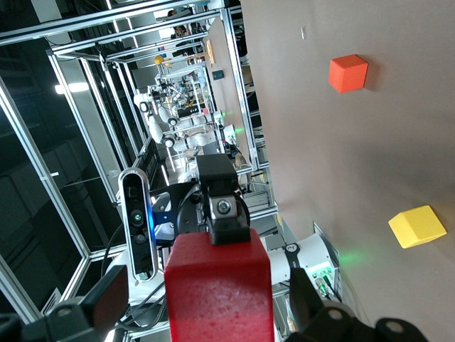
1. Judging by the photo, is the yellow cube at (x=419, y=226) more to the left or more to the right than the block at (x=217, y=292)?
right
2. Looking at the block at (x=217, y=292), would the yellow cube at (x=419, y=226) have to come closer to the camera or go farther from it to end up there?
closer
